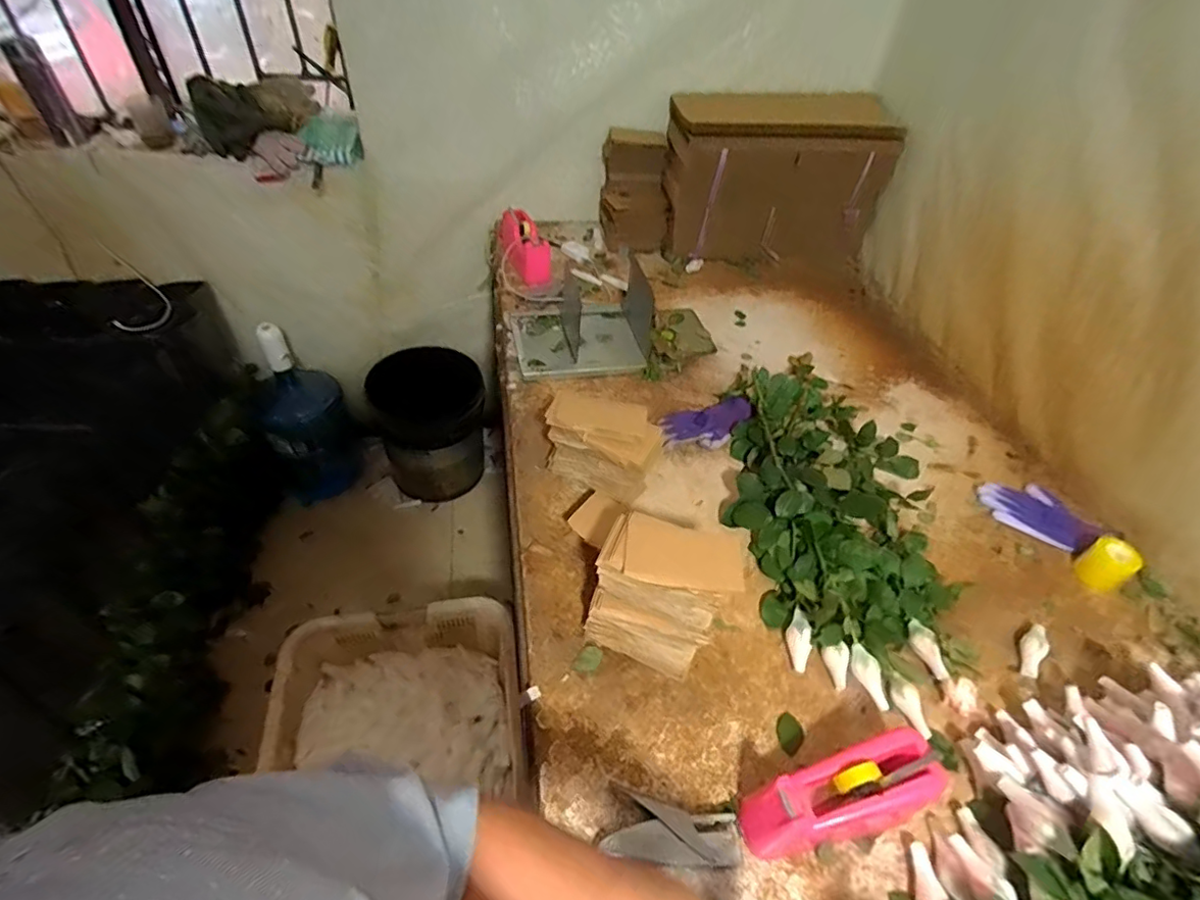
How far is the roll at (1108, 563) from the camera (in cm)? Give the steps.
Opposite edges: (1083, 586), (1131, 545)
Actual size ≈ 9.8 cm
Apparent size = √((1131 - 1083)² + (586 - 545)²) = 63 px
Focal length ≈ 570 px
Depth = focal length · actual size / apparent size = 570 · 9.8 / 63 = 88.7 cm
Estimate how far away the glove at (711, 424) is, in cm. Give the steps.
Opposite edges: (664, 437), (752, 411)
Actual size ≈ 17.2 cm
Apparent size = √((752 - 664)² + (437 - 411)²) = 92 px
Depth = focal length · actual size / apparent size = 570 · 17.2 / 92 = 106.6 cm
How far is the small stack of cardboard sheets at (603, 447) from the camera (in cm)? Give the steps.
Opposite edges: (545, 411), (658, 457)
Actual size ≈ 19.7 cm
Apparent size = √((658 - 545)² + (457 - 411)²) = 122 px
Depth = focal length · actual size / apparent size = 570 · 19.7 / 122 = 92.0 cm
